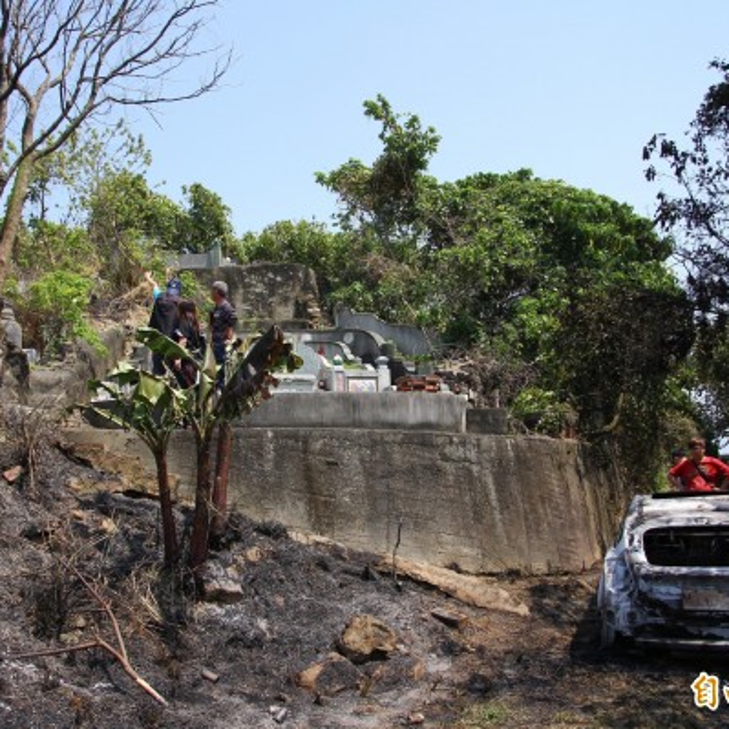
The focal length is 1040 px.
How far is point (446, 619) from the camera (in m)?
10.164
